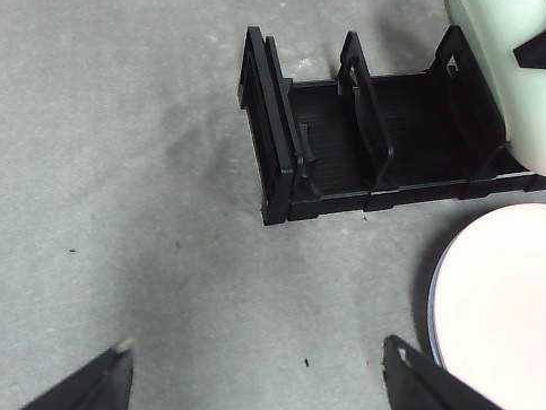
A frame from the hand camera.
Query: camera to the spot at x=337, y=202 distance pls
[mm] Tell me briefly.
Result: The spot at x=337, y=202 appears at a camera distance of 388 mm.
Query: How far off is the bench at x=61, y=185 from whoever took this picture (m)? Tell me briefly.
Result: The range from the camera to the bench at x=61, y=185 is 0.378 m.
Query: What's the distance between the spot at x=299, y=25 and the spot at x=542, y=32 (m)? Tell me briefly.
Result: Measured point to point, the spot at x=299, y=25 and the spot at x=542, y=32 are 0.248 m apart.
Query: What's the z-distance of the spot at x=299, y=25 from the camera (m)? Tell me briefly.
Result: The depth of the spot at x=299, y=25 is 0.481 m.
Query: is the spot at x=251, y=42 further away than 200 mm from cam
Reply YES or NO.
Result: YES
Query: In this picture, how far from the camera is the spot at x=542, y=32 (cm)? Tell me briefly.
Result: From the viewpoint of this photo, the spot at x=542, y=32 is 27.5 cm away.
